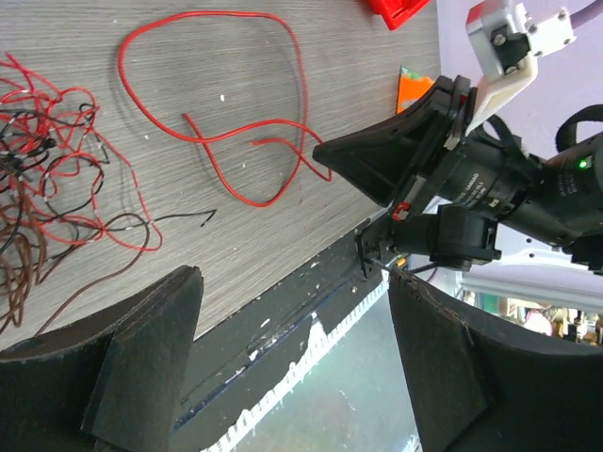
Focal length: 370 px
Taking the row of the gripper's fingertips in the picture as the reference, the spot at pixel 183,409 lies below it.
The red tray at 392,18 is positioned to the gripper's right.
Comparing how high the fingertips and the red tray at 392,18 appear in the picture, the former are lower.
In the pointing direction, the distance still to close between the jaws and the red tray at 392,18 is 0.41 m.
